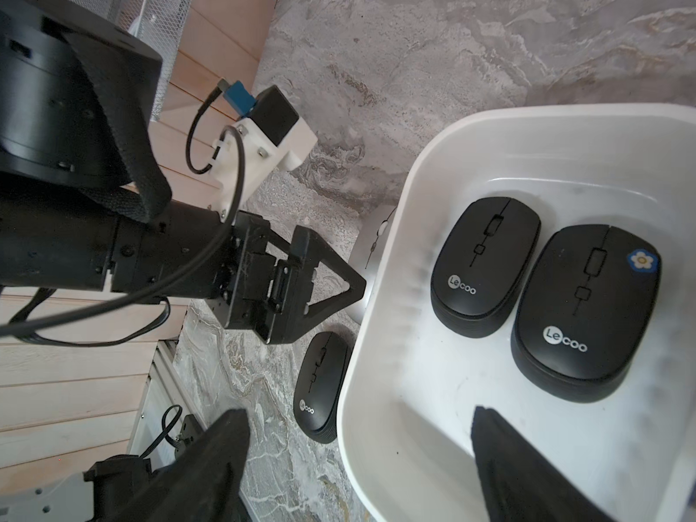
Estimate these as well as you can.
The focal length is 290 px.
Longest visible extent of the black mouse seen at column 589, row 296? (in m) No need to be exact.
0.10 metres
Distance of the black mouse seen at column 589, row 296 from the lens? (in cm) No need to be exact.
16 centimetres
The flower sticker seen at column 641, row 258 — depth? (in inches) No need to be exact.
6 inches
